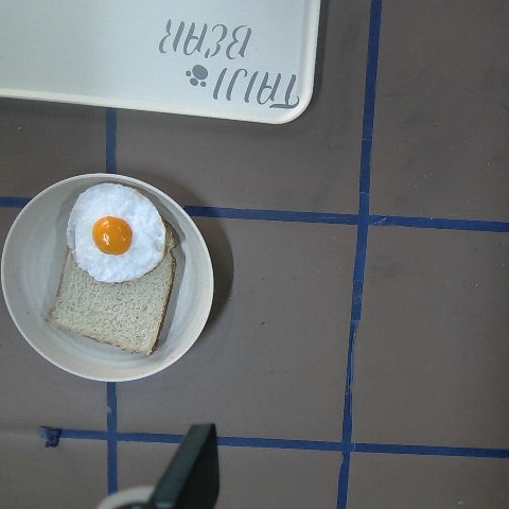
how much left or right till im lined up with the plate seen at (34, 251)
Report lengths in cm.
29.5 centimeters to the left
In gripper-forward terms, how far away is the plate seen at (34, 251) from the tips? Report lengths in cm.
31.6 centimeters
